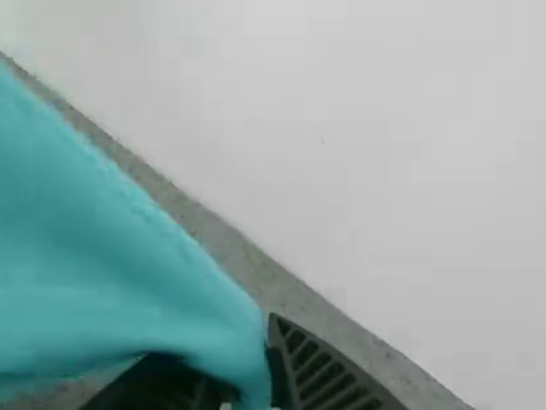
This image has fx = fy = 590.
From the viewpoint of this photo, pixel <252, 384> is 12.0 cm away.
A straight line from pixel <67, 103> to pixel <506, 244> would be 39.5 cm long.
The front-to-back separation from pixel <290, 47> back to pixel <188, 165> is 8.2 cm.
